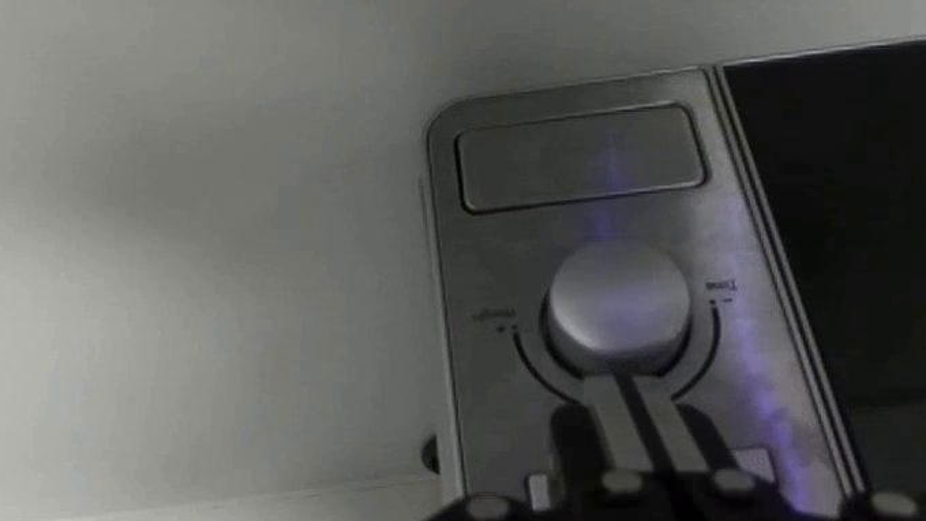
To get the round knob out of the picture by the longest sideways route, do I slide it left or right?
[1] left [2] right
1

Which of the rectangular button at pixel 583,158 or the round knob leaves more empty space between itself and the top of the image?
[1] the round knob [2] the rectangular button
1

